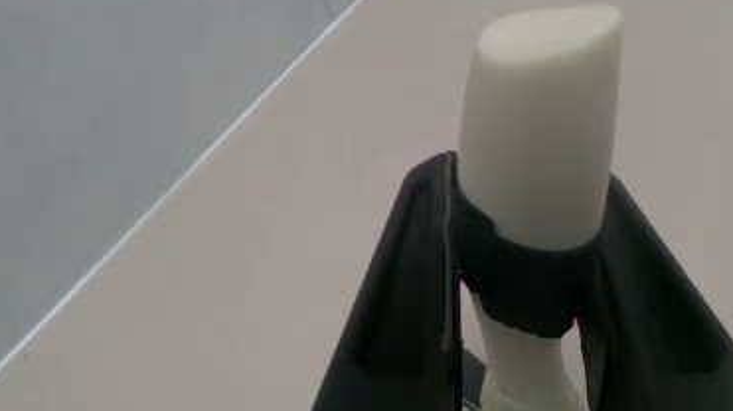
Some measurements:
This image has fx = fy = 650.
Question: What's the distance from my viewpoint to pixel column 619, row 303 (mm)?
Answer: 81mm.

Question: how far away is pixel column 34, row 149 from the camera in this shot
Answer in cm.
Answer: It's roughly 53.7cm from the lens.

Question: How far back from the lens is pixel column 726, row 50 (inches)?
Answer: I'd estimate 21.4in.

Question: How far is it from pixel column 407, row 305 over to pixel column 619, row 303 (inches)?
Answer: Around 1.1in, point to point.

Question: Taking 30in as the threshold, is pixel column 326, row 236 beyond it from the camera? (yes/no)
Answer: No

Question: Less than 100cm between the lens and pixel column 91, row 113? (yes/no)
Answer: Yes

